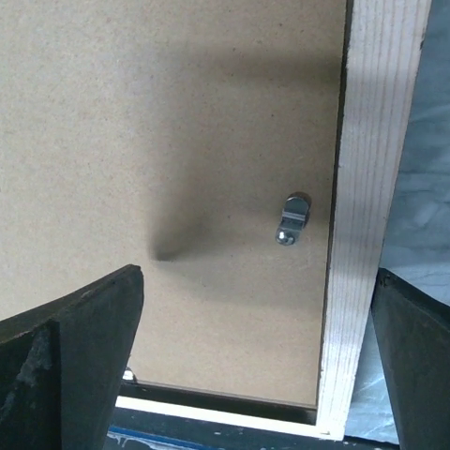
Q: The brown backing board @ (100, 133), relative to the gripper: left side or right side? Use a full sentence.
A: Measured against the claw, the brown backing board @ (100, 133) lies left.
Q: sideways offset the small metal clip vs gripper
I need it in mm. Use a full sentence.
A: The lateral shift required before the jaws line up with the small metal clip is 15 millimetres right.
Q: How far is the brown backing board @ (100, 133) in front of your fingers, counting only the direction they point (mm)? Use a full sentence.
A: The fingertips would come level with the brown backing board @ (100, 133) after a forward move of 25 millimetres.
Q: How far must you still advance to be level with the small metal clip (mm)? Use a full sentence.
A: Looking down the gripper's axis, the fingertips are behind the small metal clip by 9 millimetres.
